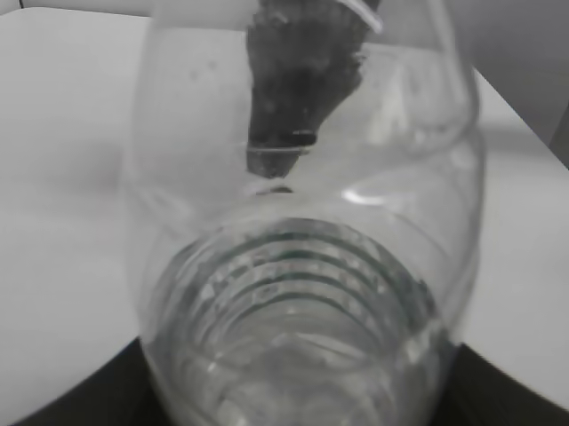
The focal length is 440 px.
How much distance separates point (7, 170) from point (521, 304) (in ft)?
0.918

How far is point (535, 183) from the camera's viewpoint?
0.936 feet

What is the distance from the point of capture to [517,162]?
0.307 metres

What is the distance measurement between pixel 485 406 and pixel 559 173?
278 mm

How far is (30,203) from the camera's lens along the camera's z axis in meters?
0.230

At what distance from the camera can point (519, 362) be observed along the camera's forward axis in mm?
173

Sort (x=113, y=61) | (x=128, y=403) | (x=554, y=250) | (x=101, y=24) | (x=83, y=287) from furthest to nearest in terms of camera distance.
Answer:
(x=101, y=24) > (x=113, y=61) > (x=554, y=250) > (x=83, y=287) > (x=128, y=403)

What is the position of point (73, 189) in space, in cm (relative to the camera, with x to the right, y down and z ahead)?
(-11.8, -0.5, 24.5)

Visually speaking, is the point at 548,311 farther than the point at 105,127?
No

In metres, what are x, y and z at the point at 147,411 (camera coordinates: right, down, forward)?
(-0.021, 0.033, 0.069)

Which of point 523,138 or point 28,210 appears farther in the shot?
point 523,138

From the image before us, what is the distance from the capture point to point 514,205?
26.3cm

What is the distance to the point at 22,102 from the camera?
332 mm

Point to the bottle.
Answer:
(302, 293)

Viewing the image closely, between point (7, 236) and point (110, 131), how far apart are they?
0.118 meters

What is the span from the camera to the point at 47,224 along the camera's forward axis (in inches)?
8.55

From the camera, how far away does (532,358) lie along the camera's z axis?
0.573 feet

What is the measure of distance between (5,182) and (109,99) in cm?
12.5
